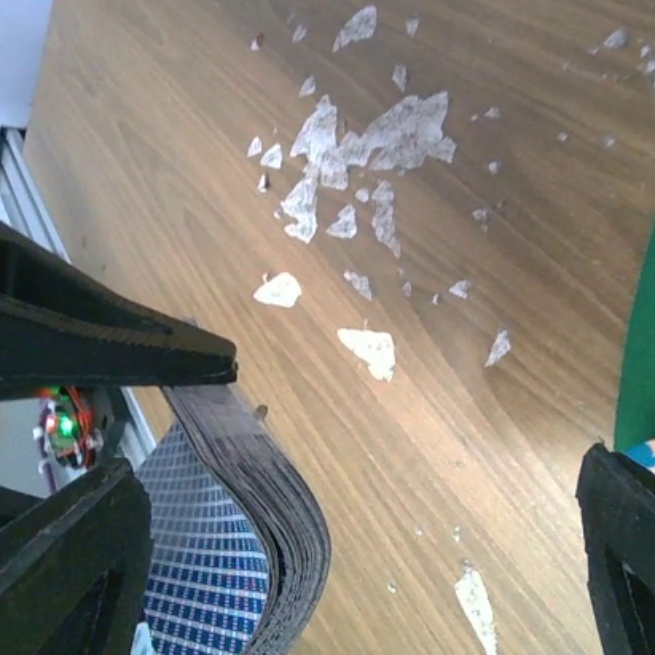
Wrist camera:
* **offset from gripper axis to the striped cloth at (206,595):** 0.03m left; 0.04m down
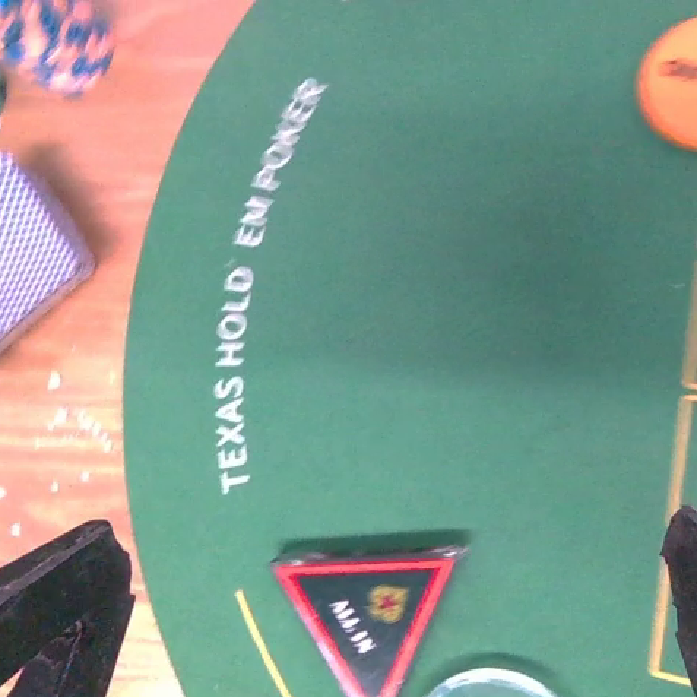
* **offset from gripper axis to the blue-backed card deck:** 0.15m left; 0.01m up
